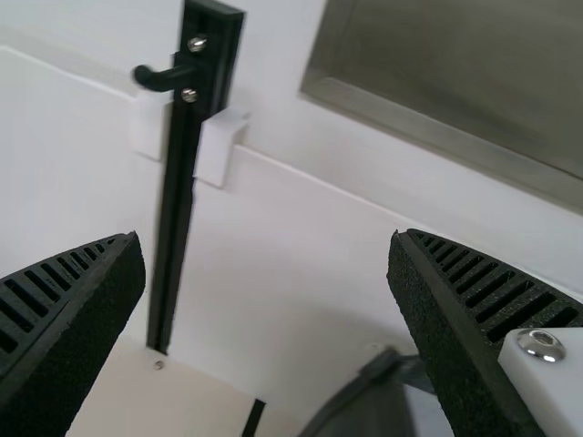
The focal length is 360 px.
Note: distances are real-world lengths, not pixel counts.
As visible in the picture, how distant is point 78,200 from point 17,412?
1.441ft

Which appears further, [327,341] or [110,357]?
[110,357]

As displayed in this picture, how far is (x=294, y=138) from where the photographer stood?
497mm

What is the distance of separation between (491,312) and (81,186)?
0.461m

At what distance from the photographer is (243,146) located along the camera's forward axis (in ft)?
1.137

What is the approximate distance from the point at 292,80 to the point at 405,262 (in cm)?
39.9

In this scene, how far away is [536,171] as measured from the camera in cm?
43.1

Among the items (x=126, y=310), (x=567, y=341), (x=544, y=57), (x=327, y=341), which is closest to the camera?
(x=567, y=341)

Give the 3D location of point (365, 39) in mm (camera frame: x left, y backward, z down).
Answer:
(-82, -397, -199)

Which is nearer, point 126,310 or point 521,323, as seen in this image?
point 521,323

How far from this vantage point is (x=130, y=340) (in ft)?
1.872

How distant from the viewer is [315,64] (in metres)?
0.429

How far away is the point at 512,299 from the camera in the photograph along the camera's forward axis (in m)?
0.077

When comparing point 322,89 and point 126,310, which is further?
point 322,89

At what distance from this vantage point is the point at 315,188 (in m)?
0.340

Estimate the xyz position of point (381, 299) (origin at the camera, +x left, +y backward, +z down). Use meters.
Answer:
(-0.097, -0.388, 0.088)

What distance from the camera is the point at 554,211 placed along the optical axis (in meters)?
0.455

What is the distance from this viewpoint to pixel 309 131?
487 mm

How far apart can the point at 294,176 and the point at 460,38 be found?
0.758ft

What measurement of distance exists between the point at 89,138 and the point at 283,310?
0.968ft

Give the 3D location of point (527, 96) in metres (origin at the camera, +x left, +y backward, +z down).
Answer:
(-0.258, -0.387, -0.133)

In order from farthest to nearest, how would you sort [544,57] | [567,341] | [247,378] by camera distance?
[247,378] → [544,57] → [567,341]

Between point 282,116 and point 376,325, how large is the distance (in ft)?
0.959
